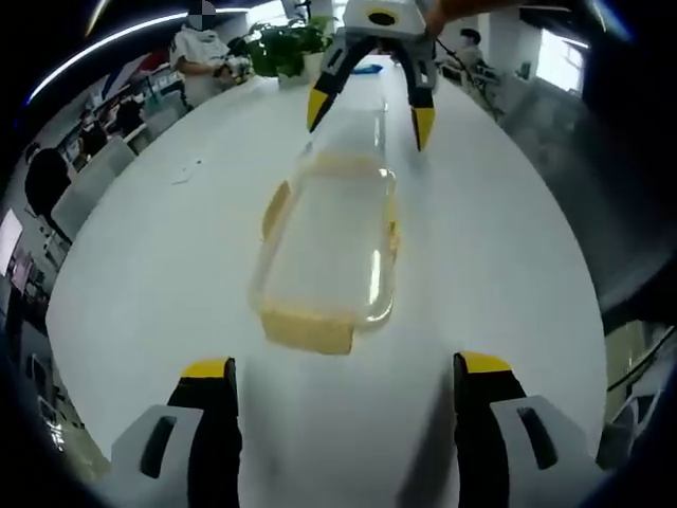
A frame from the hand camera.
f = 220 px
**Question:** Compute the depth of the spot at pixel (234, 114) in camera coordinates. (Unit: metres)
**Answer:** 0.482 metres, roughly.

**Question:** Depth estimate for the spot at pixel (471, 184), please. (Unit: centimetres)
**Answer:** I'd estimate 22.6 centimetres.

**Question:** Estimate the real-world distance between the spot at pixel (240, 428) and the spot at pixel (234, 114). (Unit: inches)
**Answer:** It's about 26.6 inches.

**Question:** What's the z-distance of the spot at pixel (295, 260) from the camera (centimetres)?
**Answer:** The camera is 18.3 centimetres from the spot at pixel (295, 260).

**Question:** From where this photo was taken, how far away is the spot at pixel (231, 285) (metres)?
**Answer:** Somewhere near 0.174 metres.

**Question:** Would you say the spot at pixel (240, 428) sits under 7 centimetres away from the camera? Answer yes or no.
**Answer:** No.

